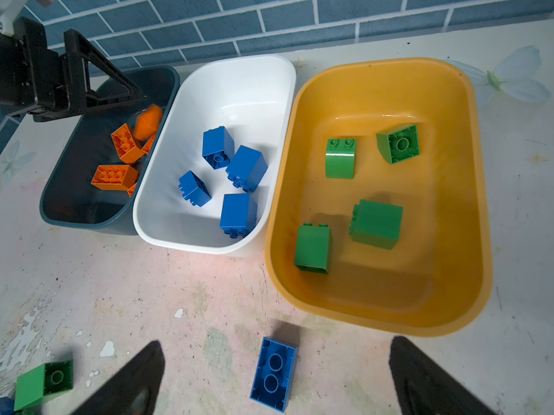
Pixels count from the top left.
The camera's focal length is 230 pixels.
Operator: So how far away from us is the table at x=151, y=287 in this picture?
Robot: 29.5 cm from the camera.
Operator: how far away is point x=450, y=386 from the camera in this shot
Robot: About 6.6 cm from the camera.
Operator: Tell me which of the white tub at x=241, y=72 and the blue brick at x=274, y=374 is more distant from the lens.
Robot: My answer is the white tub.
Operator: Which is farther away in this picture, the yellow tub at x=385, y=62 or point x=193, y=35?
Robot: Point x=193, y=35 is the farther one.
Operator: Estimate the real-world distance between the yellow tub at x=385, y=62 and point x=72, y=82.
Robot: Straight line: 30.7 cm.
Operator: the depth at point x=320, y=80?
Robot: 27.3 cm or so.
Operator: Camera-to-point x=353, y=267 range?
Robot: Maybe 24.2 cm.
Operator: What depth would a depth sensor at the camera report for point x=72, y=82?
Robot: 22.1 cm, roughly.
